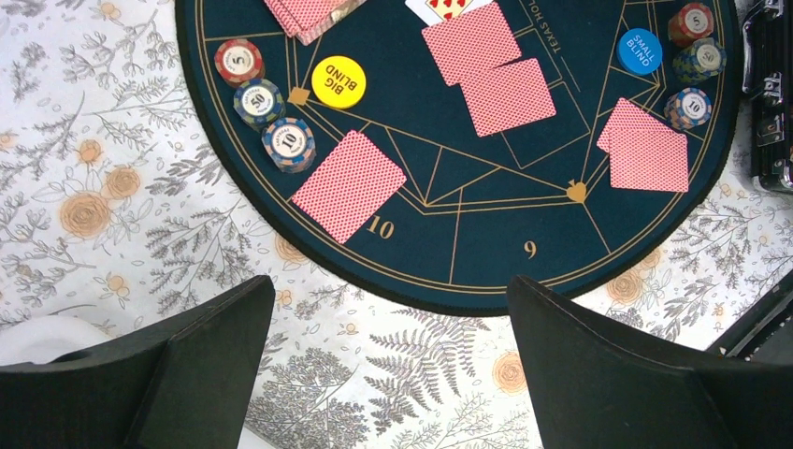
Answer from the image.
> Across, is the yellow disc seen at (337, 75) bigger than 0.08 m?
no
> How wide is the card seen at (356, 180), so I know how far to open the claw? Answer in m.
0.088 m
